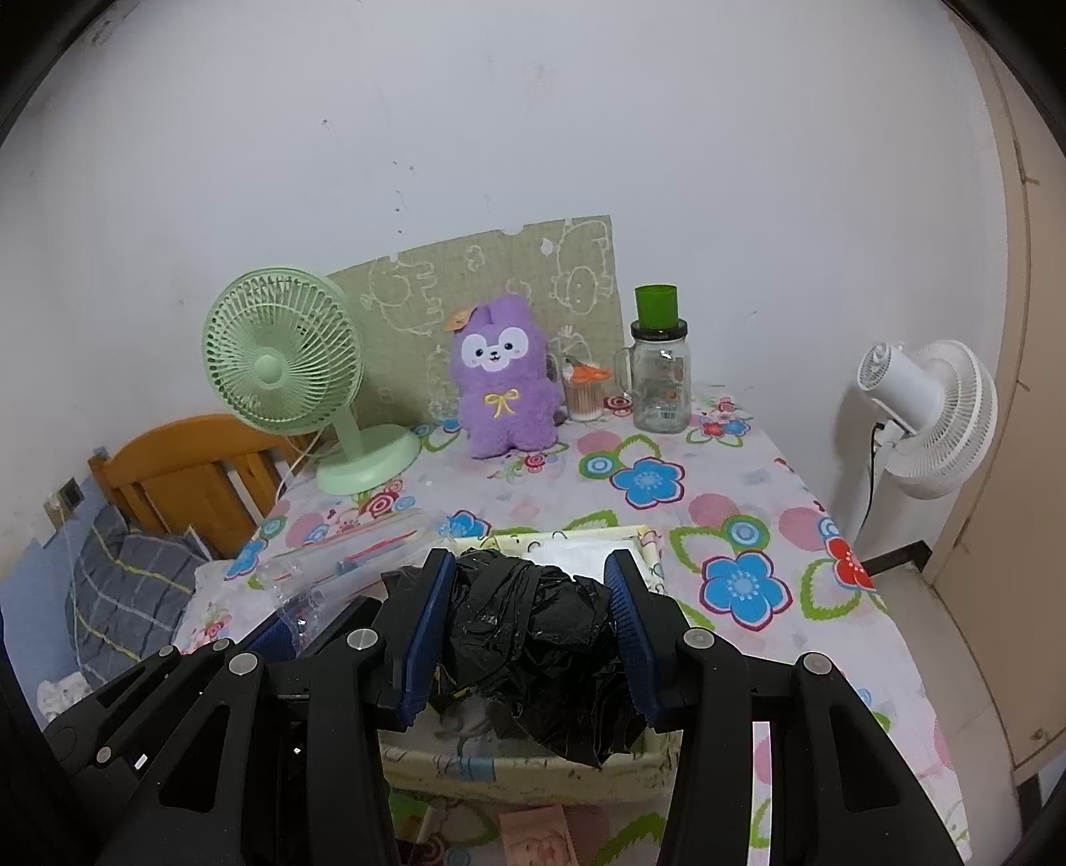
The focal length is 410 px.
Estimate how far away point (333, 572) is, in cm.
12.5
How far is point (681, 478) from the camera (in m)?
0.444
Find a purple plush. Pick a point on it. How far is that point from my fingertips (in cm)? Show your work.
Where the fingertips would meet: pixel (533, 569), depth ≈ 12.9 cm
Purple plush: pixel (508, 401), depth ≈ 52.7 cm
Ahead = object depth − fingertip depth = 52.7 − 12.9 = 39.8 cm
Right of the fingertips ≈ -2.8 cm
Down from the fingertips ≈ -10.8 cm
Straight-line distance = √(ahead² + right² + down²) = √(39.8² + (-2.8)² + (-10.8)²) = 41.3 cm
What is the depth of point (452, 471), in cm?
54.7
